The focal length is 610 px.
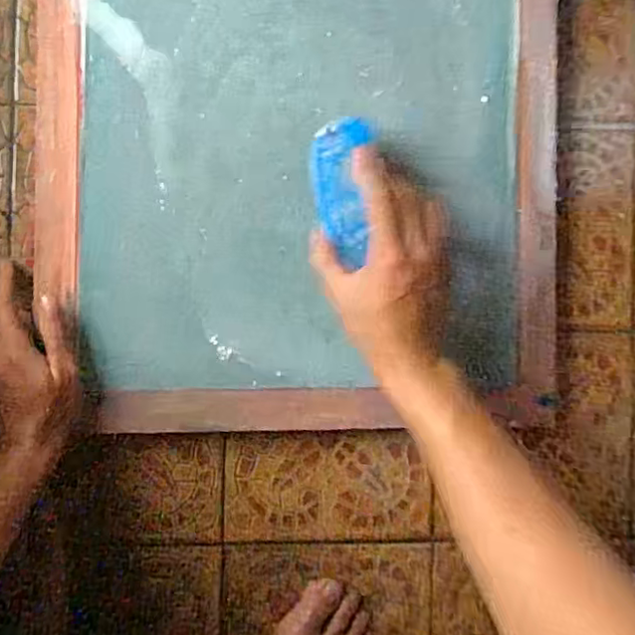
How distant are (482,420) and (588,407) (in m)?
0.262

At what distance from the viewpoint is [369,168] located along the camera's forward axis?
46.7cm

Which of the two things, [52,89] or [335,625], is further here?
[335,625]

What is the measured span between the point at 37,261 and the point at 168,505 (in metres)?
0.248

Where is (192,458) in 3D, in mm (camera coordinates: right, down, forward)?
(-118, 124, 565)

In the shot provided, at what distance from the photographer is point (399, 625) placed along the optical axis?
0.632 meters

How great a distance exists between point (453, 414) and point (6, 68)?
0.452 meters

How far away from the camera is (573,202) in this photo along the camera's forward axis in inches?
25.23

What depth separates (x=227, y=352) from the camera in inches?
20.90

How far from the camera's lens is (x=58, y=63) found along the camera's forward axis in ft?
1.519

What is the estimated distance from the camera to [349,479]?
604mm

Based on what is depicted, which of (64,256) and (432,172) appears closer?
(64,256)

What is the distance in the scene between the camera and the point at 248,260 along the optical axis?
0.528 m

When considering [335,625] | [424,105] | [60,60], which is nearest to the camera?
[60,60]

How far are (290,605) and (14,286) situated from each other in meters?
0.377

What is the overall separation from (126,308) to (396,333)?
0.218 m

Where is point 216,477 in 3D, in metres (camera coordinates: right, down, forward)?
(-0.098, 0.142, 0.575)

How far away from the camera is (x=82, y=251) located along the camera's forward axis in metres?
0.487

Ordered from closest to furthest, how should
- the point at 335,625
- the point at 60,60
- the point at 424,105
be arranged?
the point at 60,60 → the point at 424,105 → the point at 335,625

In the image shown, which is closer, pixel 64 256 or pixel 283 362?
pixel 64 256

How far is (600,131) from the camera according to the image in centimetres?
63.5

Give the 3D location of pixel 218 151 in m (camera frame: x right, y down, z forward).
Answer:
(-0.088, -0.146, 0.514)

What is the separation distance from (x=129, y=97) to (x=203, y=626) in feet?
1.540
